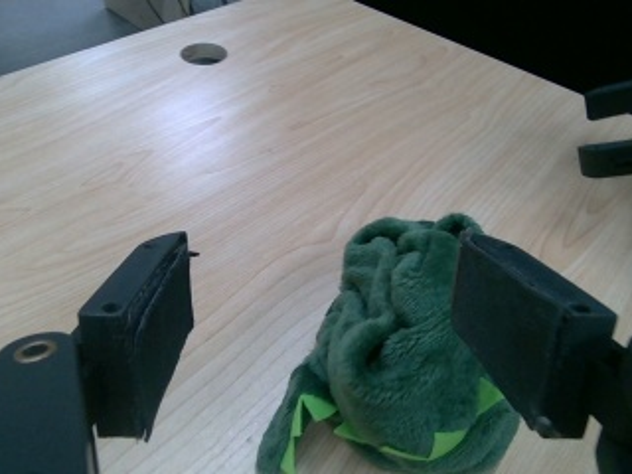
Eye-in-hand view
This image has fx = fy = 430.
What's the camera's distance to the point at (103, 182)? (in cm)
30.3 centimetres
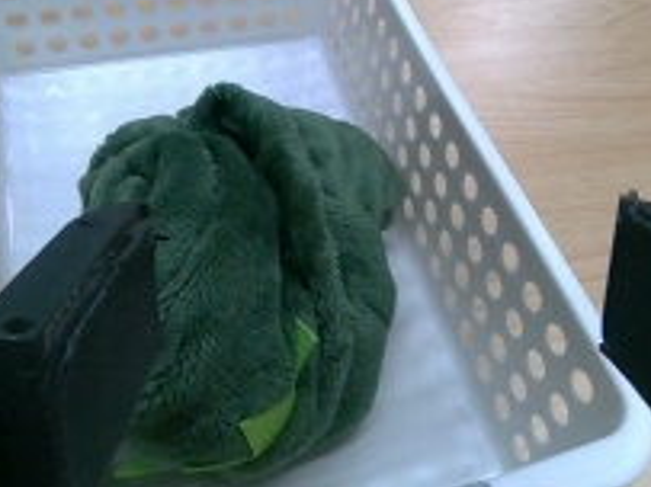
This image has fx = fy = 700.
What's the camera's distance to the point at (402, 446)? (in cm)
23.3 centimetres
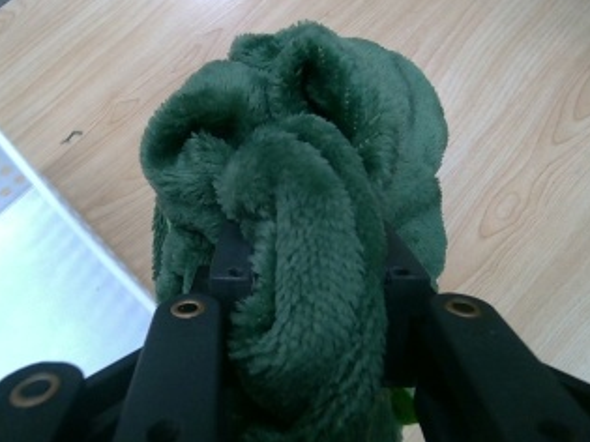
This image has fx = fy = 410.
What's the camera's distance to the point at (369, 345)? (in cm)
7.1 centimetres
